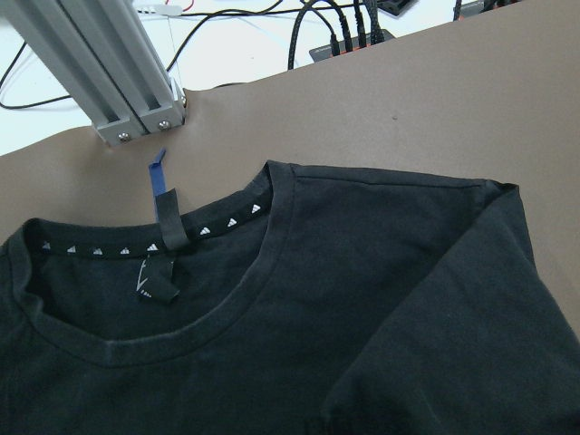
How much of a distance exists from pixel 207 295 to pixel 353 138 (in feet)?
0.510

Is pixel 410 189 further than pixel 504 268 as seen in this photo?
Yes

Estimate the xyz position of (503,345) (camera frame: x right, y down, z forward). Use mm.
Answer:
(116, 71, 229)

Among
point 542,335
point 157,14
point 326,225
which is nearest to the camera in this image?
point 542,335

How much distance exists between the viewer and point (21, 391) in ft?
0.836

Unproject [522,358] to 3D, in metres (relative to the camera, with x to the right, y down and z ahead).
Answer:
(0.123, 0.076, 0.222)

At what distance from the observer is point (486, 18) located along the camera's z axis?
1.152 feet

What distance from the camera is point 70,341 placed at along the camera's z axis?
264 mm

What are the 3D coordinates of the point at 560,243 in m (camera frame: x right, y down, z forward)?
(0.167, 0.017, 0.259)

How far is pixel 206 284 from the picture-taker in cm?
27.4

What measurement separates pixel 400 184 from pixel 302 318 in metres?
0.113

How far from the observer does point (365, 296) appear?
25.8 centimetres

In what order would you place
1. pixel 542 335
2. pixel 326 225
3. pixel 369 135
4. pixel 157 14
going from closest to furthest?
pixel 542 335, pixel 326 225, pixel 369 135, pixel 157 14

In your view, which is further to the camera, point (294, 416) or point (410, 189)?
point (410, 189)

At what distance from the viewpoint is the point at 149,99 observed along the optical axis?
0.306 meters

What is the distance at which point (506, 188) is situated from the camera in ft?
0.897

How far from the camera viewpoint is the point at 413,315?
0.791 feet

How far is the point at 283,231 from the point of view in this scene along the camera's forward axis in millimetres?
282

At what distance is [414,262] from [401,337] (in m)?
0.051

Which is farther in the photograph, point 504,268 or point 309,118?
point 309,118

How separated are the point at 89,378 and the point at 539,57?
39.3 cm

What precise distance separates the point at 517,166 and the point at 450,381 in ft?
0.505

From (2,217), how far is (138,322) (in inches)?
6.00
